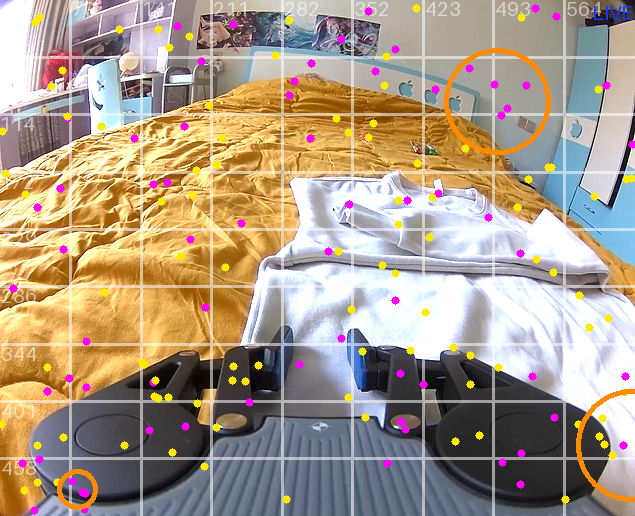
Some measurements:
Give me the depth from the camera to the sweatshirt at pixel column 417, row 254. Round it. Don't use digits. twenty-eight centimetres
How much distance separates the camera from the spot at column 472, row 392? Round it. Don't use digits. seven centimetres
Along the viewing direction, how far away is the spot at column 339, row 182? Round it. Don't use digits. forty-six centimetres
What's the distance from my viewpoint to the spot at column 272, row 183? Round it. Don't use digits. forty-two centimetres
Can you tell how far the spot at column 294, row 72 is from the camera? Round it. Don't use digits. one hundred sixty-one centimetres
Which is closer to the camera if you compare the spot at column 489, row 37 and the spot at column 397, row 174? the spot at column 397, row 174
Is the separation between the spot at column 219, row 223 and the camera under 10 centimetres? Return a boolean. false
